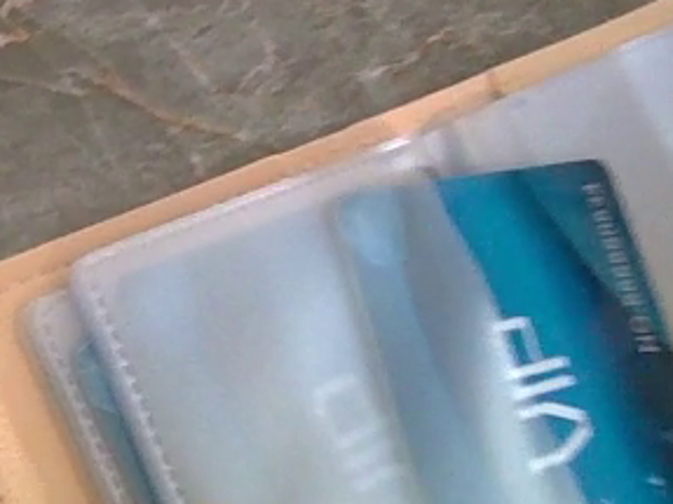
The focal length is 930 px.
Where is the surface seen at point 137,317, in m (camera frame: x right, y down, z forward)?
(-0.024, 0.008, 0.111)

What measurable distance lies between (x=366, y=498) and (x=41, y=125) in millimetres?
64

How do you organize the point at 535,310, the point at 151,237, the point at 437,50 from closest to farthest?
the point at 151,237 < the point at 535,310 < the point at 437,50

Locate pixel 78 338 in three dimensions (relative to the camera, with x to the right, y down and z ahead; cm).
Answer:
(-3.1, 1.1, 10.9)

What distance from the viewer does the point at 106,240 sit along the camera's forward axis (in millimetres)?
118

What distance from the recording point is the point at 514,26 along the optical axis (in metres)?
0.167

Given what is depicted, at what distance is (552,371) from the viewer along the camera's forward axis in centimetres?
13.5

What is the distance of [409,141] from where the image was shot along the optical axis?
142mm

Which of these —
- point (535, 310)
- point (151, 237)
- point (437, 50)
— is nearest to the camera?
point (151, 237)

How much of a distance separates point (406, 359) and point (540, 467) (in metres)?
0.024

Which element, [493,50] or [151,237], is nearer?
[151,237]

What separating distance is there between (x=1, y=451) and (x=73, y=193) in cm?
3.5

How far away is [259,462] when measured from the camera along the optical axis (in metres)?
0.113

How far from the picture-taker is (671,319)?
155 mm

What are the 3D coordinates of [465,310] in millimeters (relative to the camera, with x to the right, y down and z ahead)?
(17, 8, 130)

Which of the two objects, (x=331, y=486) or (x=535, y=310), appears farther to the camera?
(x=535, y=310)

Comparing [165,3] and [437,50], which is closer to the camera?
[165,3]

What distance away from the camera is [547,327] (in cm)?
13.7

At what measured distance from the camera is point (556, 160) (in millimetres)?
152

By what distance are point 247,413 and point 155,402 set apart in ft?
0.038

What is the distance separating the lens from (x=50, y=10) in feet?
0.404

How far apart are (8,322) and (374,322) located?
0.155ft

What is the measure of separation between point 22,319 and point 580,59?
108 mm
